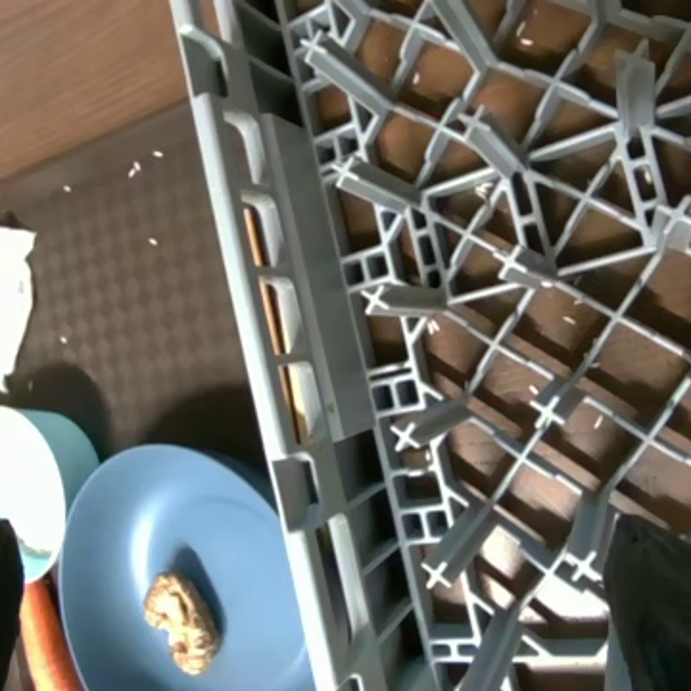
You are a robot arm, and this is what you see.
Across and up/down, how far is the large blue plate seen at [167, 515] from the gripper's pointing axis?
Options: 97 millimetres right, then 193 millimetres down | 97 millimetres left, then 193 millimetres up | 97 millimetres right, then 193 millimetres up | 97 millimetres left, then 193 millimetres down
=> 97 millimetres left, then 193 millimetres down
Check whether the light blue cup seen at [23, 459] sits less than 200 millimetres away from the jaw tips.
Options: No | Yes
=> No
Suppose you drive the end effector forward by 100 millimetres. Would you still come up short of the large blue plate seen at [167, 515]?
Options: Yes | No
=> Yes
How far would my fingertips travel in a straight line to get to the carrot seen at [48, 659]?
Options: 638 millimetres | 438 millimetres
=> 438 millimetres
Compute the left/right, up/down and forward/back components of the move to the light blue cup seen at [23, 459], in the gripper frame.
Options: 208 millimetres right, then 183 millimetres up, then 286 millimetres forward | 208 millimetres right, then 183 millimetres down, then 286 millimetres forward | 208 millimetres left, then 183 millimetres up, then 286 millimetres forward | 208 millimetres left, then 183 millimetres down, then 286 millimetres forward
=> 208 millimetres left, then 183 millimetres down, then 286 millimetres forward
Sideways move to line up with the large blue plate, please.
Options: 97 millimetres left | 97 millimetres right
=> 97 millimetres left
